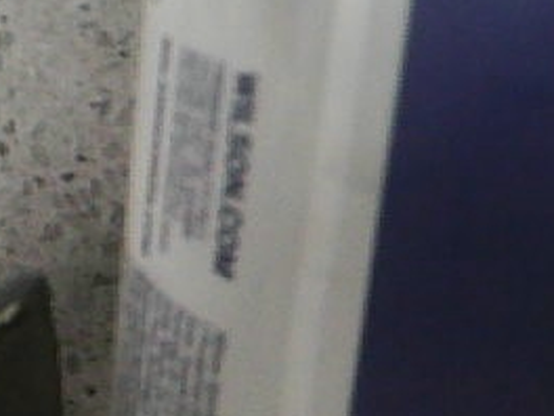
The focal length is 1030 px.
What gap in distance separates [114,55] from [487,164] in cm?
8.5

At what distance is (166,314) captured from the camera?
9.6cm

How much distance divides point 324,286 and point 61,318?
0.129 ft

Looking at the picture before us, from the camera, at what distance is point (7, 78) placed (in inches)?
5.93

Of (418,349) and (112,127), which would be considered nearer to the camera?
(418,349)

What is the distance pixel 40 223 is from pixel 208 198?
0.075 meters

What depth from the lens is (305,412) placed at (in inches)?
3.48

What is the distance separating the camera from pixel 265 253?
0.283 feet

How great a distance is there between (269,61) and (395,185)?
0.014 metres

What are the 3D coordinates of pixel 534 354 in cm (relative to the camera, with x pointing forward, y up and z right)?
(8.3, -1.2, 2.1)

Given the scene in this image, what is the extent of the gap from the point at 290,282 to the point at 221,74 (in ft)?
0.058

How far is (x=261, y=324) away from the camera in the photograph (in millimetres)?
88

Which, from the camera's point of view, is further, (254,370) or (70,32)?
(70,32)

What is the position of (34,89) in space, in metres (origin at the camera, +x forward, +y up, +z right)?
(0.152, 0.017, -0.034)

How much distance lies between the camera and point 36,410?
0.110m

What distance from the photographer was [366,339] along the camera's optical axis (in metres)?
0.084

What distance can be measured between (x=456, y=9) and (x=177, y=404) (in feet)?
0.146

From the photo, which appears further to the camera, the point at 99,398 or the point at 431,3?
the point at 99,398

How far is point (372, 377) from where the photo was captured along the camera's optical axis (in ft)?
0.280

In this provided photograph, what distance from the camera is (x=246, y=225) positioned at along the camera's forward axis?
87 millimetres

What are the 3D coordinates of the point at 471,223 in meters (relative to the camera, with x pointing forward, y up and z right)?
(0.080, -0.001, 0.015)
